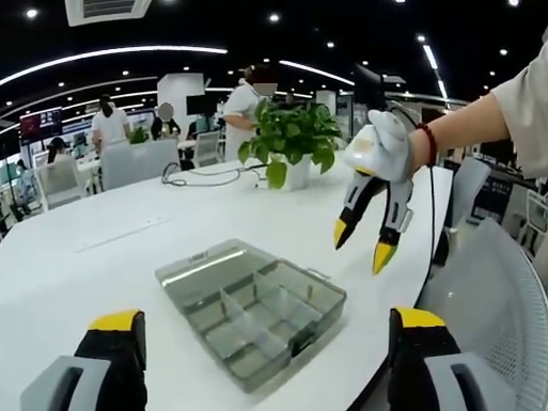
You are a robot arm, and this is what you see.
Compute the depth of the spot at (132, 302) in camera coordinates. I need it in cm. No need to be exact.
27 cm
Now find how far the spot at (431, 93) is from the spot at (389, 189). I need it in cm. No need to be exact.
654 cm
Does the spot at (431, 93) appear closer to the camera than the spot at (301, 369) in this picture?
no
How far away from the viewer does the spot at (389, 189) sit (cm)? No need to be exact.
27 cm
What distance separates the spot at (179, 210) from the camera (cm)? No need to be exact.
62 cm
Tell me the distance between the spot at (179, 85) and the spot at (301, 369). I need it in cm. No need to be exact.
606 cm
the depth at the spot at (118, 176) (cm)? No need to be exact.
95 cm
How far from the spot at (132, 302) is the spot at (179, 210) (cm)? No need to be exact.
38 cm
